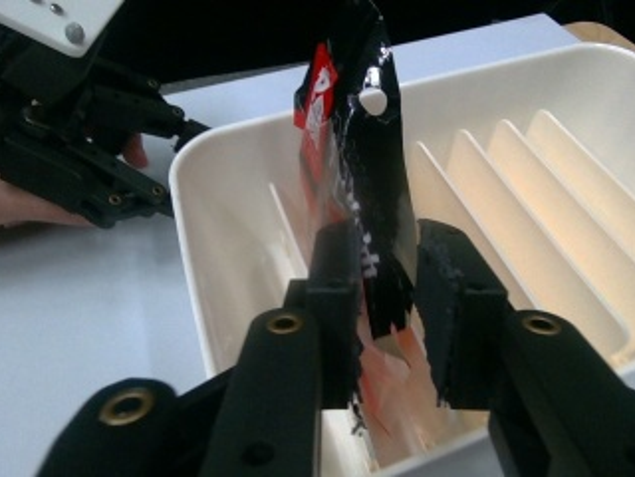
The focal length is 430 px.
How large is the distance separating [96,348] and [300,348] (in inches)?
7.97

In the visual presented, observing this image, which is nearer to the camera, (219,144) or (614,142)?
(219,144)

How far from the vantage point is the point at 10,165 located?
20.2 cm

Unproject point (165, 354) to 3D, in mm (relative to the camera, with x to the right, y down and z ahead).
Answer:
(-77, 60, 226)

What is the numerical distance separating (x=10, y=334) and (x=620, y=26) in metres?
1.53

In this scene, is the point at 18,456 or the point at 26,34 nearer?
the point at 26,34

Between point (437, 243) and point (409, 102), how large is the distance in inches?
5.33

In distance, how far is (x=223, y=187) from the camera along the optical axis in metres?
0.20

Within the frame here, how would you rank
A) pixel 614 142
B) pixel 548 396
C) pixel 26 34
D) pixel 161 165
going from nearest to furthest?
pixel 548 396 → pixel 26 34 → pixel 614 142 → pixel 161 165

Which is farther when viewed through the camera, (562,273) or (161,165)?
(161,165)

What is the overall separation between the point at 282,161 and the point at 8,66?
0.12 meters

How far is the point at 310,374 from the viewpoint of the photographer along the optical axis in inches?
2.42

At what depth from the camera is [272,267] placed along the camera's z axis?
0.25 m

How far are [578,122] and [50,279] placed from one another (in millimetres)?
317

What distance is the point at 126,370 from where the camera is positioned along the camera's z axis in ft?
0.73

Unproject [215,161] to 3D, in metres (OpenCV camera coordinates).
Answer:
(-0.044, -0.034, 0.193)

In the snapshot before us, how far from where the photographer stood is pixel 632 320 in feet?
0.58

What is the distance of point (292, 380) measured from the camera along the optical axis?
0.06 metres

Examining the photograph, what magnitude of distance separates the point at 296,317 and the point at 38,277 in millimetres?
243

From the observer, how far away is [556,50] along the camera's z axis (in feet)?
0.70

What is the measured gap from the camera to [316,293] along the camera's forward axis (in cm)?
7.6

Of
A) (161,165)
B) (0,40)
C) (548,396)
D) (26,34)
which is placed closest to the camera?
(548,396)

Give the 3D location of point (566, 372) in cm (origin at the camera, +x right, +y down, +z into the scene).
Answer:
(3.5, 1.9, 5.9)
